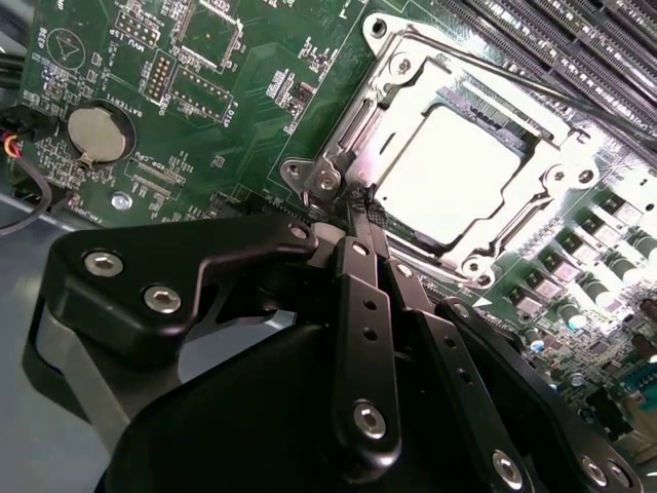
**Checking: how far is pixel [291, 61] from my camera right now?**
0.134 m

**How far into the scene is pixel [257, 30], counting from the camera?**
0.129 m

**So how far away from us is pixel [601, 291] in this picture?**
0.170 m

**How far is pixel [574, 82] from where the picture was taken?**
0.132 m

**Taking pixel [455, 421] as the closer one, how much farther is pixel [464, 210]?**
0.080 m

